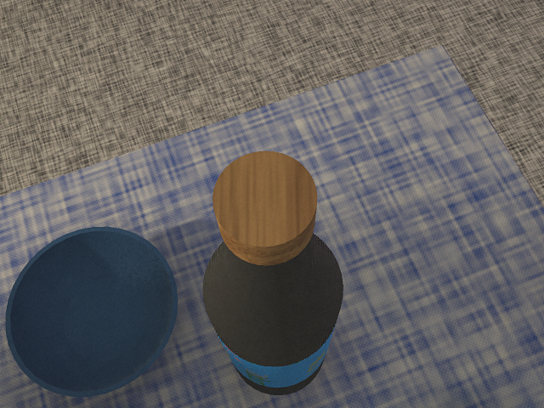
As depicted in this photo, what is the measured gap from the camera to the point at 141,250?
0.387m

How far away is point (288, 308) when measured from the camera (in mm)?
223

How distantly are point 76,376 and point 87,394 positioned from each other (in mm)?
28

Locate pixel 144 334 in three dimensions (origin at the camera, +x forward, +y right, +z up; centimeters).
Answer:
(38.6, -8.1, -8.3)

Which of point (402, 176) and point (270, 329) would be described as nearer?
point (270, 329)

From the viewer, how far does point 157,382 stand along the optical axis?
0.379m

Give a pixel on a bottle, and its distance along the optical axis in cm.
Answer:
(271, 274), 19.3 cm

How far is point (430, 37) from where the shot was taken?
151.0 cm

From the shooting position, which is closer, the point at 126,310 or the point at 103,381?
the point at 103,381

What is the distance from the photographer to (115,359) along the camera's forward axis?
0.380 metres

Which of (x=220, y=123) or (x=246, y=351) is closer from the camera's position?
(x=246, y=351)

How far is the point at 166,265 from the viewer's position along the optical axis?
0.373m

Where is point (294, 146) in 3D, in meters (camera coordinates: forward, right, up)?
(0.443, 0.016, 0.042)

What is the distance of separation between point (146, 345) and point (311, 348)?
15.8cm

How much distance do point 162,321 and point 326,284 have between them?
0.172 meters

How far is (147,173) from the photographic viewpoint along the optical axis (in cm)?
43.7

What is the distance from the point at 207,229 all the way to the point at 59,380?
0.133 metres

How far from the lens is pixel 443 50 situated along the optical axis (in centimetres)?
47.3
